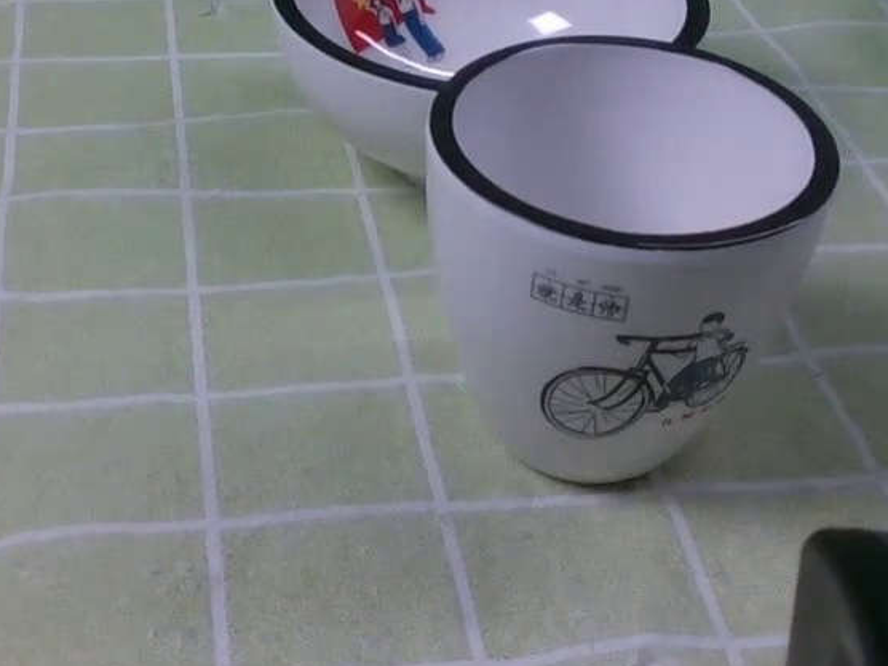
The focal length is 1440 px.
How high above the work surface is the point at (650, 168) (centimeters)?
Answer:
5.2 centimetres
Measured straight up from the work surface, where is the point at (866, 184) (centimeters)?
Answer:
0.0 centimetres
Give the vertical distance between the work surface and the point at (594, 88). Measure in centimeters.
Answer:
6.7 centimetres
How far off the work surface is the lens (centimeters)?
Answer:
22.1 centimetres
